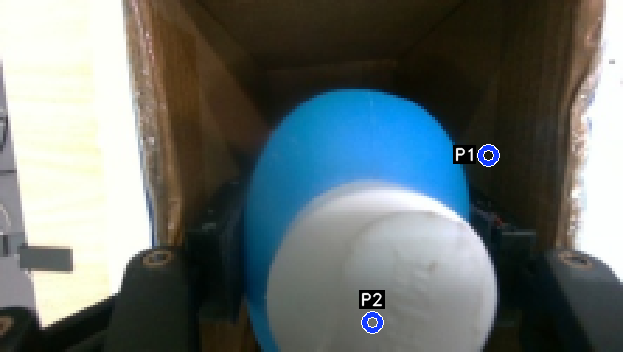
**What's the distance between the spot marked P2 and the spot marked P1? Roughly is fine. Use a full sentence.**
In the real scene, the spot marked P2 and the spot marked P1 are separated by 6 cm, point to point.

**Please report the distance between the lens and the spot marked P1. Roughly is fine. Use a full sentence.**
From where the picture was taken, the spot marked P1 is about 8 cm away.

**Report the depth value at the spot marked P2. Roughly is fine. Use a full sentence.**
The spot marked P2 appears at a camera distance of 5 cm.

